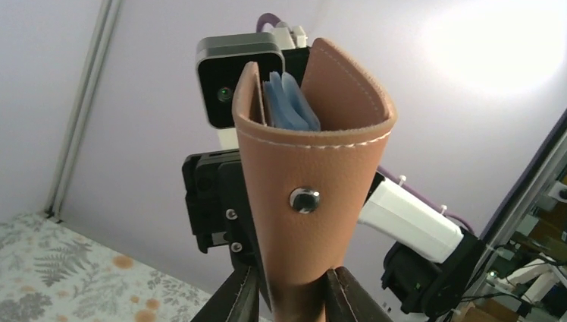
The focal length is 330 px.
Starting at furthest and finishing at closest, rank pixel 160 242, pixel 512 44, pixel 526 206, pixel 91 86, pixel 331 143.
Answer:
1. pixel 160 242
2. pixel 91 86
3. pixel 526 206
4. pixel 512 44
5. pixel 331 143

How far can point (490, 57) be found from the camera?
0.68 metres

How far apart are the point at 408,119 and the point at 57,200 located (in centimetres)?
89.8

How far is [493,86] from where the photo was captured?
27.15 inches

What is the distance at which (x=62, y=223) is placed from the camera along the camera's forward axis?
84.0cm

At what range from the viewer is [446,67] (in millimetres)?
695

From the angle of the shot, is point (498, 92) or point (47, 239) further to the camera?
point (47, 239)

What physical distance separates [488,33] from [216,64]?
71.7 centimetres

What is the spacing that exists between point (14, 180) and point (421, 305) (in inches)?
32.82

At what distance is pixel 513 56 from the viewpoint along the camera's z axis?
67.3 cm

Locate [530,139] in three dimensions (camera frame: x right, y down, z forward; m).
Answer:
(0.539, -0.047, 0.702)

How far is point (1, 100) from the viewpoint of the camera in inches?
23.55

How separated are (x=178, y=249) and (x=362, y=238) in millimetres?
475

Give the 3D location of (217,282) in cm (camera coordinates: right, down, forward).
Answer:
(-17.0, 31.3, 83.9)

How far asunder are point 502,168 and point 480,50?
264mm

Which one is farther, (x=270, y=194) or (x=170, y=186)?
(x=170, y=186)

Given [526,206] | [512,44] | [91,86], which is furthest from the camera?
[91,86]

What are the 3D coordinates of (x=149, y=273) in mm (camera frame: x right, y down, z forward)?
(-321, 268, 784)

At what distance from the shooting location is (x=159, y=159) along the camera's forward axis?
31.99 inches

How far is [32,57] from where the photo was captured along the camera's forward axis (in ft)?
2.03

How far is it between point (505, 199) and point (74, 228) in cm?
105.5

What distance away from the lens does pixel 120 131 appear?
2.654 ft
